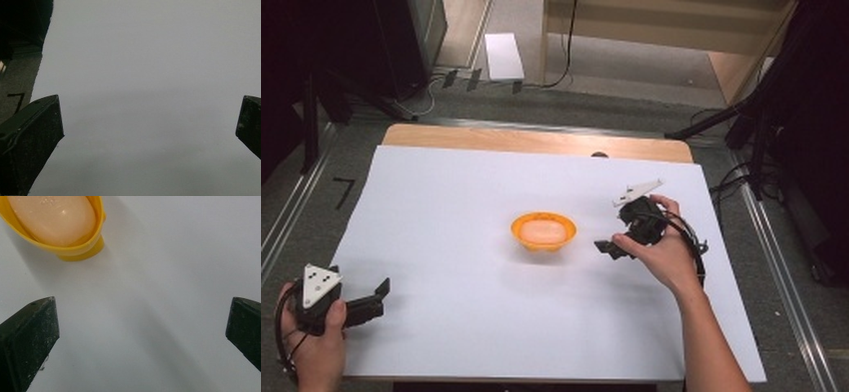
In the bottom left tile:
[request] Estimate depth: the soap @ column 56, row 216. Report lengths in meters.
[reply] Approximately 0.136 m.
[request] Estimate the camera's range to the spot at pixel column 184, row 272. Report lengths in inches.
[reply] About 6.9 in from the camera.
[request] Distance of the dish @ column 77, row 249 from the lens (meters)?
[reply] Maybe 0.139 m.
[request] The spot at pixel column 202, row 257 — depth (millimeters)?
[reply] Roughly 179 mm.
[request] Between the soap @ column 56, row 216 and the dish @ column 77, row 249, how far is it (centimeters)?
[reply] Roughly 3.0 cm.
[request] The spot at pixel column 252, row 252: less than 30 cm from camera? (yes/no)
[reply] yes
